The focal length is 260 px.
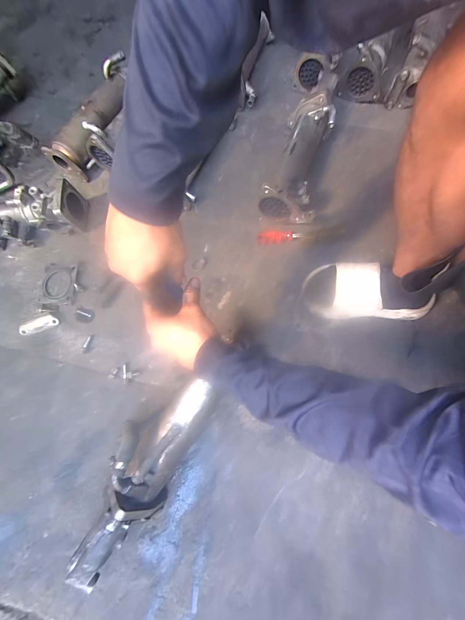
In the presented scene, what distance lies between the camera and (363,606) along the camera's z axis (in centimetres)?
42.8

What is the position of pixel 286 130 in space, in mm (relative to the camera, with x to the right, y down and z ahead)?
(158, -525, 747)

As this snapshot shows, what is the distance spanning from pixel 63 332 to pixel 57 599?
1.599ft

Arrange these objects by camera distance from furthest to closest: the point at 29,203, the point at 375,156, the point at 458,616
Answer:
the point at 375,156 → the point at 29,203 → the point at 458,616

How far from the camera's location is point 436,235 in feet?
1.063

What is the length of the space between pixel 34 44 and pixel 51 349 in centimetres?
104.3

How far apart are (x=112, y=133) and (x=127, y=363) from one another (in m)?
0.592

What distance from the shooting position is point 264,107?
749 mm

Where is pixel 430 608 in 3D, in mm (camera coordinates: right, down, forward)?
(318, 477, 417)

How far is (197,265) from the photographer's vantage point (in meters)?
0.646

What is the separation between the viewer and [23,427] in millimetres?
560

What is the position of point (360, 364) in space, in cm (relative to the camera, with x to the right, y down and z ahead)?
(27.7, 11.7, 55.5)

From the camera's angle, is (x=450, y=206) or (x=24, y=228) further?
(x=24, y=228)

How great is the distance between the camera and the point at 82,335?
61.1 centimetres

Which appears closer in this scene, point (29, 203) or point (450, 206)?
point (450, 206)

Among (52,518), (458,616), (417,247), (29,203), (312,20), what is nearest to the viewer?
(312,20)

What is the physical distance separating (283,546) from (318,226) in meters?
0.662

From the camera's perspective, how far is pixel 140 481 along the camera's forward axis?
16.52 inches

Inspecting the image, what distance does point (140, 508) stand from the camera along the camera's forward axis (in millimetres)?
428

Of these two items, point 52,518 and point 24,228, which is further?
point 24,228

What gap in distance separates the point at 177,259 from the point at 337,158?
647 mm

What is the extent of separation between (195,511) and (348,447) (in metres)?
0.418

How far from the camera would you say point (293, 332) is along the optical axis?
0.588m
